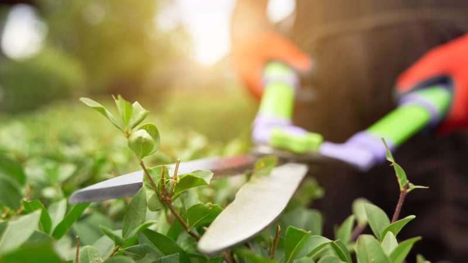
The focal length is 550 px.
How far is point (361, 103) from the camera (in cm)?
88.2
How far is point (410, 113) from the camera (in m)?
0.665
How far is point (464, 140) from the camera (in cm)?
81.8
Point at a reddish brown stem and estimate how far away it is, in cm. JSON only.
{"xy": [168, 200], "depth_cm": 39.4}
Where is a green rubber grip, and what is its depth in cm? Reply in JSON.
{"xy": [412, 116], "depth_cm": 66.4}
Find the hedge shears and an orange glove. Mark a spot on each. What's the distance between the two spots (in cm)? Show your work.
Hedge shears: at (289, 155), depth ≈ 59.2 cm
Orange glove: at (262, 53), depth ≈ 82.2 cm
Difference in the image plane ≈ 14.3 cm
Depth difference = 82.2 - 59.2 = 23.0 cm
Straight-line distance = sqrt(difference in the image plane^2 + depth difference^2) = sqrt(14.3^2 + 23.0^2) = 27.1 cm
